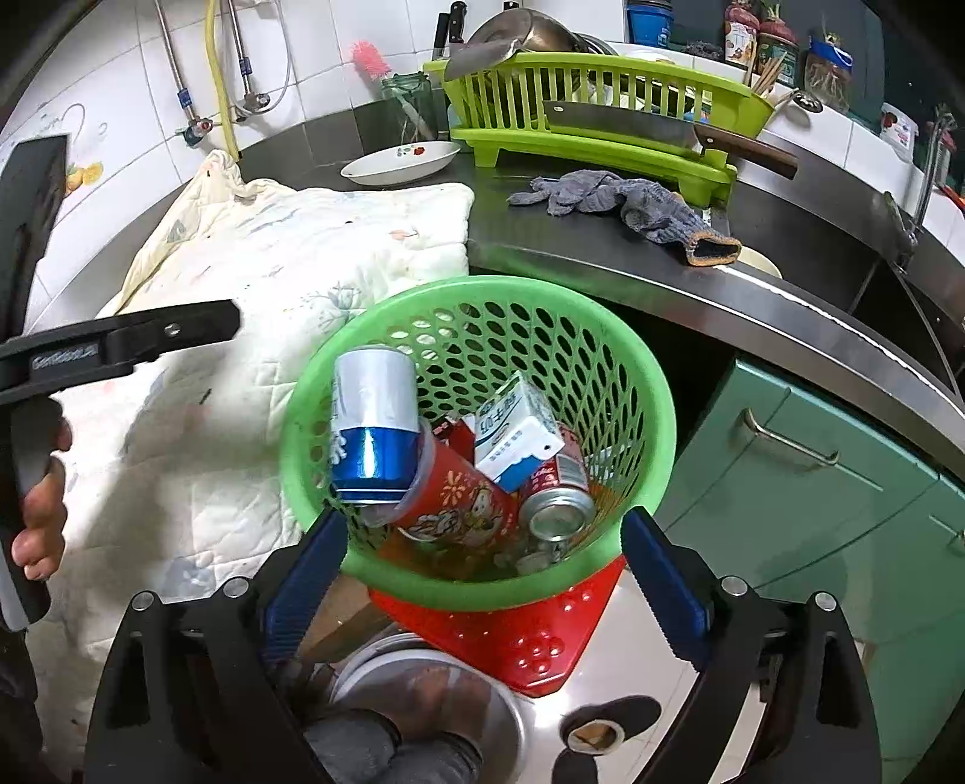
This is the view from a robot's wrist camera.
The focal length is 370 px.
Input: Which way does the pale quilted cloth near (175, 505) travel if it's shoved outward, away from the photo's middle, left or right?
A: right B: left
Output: B
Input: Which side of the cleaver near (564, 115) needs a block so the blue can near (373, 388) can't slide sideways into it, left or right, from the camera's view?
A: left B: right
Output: A
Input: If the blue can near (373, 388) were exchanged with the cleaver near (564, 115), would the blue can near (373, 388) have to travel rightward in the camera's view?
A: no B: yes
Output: B
